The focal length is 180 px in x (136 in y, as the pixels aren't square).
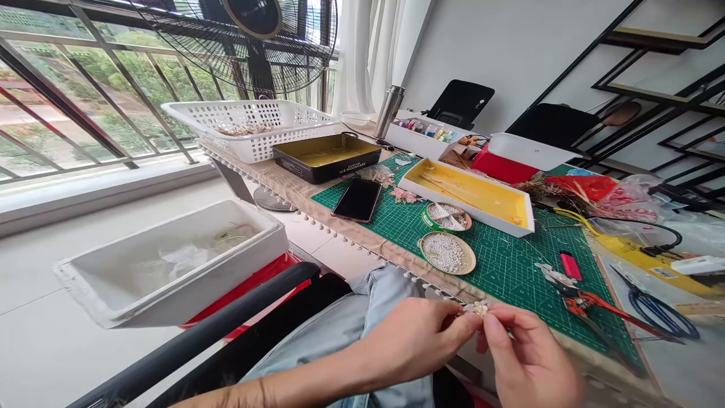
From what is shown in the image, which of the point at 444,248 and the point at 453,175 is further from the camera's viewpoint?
the point at 453,175

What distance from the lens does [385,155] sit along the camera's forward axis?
61.8 centimetres

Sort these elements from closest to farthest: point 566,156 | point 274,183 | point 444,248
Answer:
1. point 444,248
2. point 274,183
3. point 566,156

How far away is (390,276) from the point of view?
1.344 ft

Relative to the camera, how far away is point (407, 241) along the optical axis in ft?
1.100

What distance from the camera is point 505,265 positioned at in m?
0.337

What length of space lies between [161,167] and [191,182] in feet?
0.634

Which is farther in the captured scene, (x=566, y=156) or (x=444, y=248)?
(x=566, y=156)

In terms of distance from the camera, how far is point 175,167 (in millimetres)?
1231

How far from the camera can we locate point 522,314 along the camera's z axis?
0.176 m

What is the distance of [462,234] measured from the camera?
384 millimetres

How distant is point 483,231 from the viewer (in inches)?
15.89

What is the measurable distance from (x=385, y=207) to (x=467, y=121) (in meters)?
1.978

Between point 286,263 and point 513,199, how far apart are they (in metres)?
0.721

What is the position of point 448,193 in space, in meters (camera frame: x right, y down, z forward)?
(0.219, -0.042, 0.490)

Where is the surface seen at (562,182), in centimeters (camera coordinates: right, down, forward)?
(62.8, -9.6, 57.6)

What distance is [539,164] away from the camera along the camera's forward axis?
49.4cm

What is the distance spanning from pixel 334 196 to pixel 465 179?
0.408 meters

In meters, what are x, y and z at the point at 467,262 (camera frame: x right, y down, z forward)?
(0.178, 0.138, 0.323)

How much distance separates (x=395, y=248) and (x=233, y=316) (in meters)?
0.299

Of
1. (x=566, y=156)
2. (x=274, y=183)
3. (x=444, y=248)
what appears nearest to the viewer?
(x=444, y=248)

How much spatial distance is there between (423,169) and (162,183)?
5.911 feet
